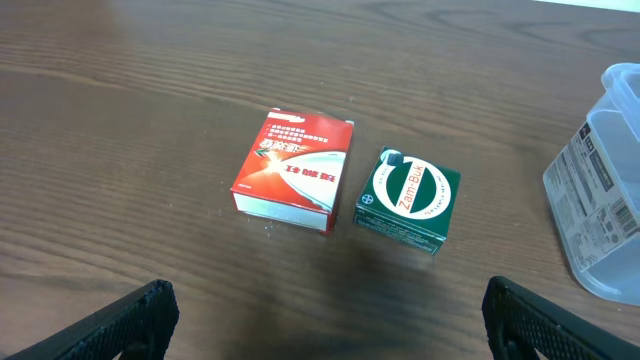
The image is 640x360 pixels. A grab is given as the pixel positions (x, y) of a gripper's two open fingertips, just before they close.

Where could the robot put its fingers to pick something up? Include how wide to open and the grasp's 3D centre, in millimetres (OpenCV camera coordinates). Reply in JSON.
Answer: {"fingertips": [[353, 184], [458, 225]], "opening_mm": 83, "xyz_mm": [62, 18, 246]}

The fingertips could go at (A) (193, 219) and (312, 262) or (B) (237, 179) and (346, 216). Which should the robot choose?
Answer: B

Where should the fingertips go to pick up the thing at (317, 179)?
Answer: [[227, 202], [341, 230]]

